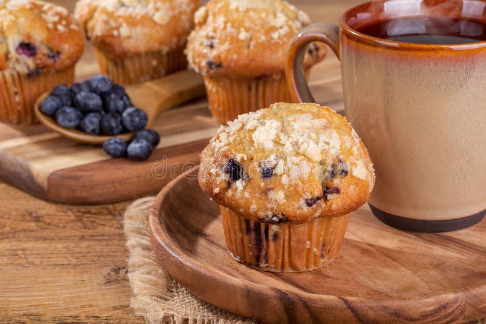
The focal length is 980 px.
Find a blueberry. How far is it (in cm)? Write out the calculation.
Location: (88, 102)
Edges: (74, 98), (102, 105)
Span in the image = sqrt((102 - 74)^2 + (105 - 98)^2) = 29 px
True span: about 1.7 cm
Distance = focal length * true span / span in the image = 980 * 1.7 / 29 = 57.4 cm
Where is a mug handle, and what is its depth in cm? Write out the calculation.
Location: (300, 54)
Edges: (291, 93), (322, 23)
Span in the image = sqrt((322 - 291)^2 + (93 - 23)^2) = 77 px
True span: about 4.0 cm
Distance = focal length * true span / span in the image = 980 * 4.0 / 77 = 50.9 cm
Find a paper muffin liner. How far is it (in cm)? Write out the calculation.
Location: (284, 242)
Edges: (226, 239), (340, 244)
Span in the image = sqrt((340 - 226)^2 + (244 - 239)^2) = 114 px
True span: about 5.3 cm
Distance = focal length * true span / span in the image = 980 * 5.3 / 114 = 45.6 cm
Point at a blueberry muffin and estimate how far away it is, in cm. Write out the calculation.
Location: (286, 184)
Edges: (258, 268), (313, 104)
Span in the image = sqrt((313 - 258)^2 + (268 - 104)^2) = 173 px
True span: about 7.9 cm
Distance = focal length * true span / span in the image = 980 * 7.9 / 173 = 44.8 cm
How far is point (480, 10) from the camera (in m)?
0.48
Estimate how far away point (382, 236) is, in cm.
48.3
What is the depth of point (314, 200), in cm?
43.7
